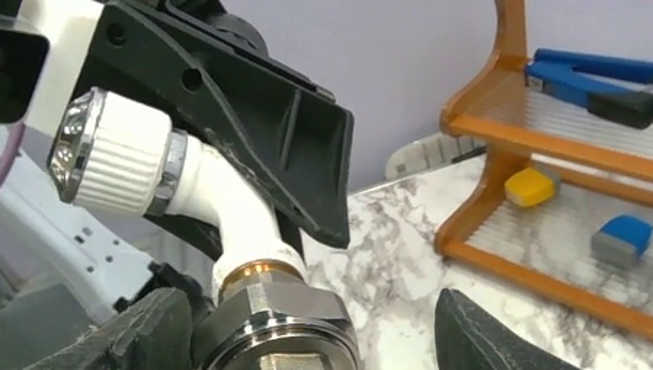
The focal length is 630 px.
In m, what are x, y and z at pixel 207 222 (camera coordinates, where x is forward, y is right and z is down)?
(0.207, -0.039, 0.012)

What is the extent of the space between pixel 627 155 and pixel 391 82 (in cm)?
36.0

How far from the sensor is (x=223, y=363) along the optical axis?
13.7 centimetres

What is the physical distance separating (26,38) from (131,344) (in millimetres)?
167

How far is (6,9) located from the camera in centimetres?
23.3

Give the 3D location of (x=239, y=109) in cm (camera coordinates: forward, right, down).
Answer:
(23.7, -3.2, -2.7)

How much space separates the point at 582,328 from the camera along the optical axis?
583mm

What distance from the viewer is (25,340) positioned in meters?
0.759

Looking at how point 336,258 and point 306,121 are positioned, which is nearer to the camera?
point 306,121

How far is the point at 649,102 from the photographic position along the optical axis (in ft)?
1.779

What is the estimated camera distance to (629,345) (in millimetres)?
555

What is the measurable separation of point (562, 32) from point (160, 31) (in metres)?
0.737

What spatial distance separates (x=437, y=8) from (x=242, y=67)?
596 millimetres

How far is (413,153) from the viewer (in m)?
0.858

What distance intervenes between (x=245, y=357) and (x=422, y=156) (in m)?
0.743

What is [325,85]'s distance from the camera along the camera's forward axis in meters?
0.805

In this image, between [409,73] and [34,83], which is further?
[409,73]

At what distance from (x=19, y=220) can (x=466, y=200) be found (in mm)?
454

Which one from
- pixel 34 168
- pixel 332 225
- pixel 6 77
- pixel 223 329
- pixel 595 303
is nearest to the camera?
pixel 223 329

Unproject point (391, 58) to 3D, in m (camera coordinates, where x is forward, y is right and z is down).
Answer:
(0.808, 0.083, -0.158)

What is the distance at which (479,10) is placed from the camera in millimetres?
800

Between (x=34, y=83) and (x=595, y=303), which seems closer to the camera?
(x=34, y=83)

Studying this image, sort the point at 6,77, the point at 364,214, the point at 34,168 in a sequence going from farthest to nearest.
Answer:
the point at 364,214
the point at 34,168
the point at 6,77
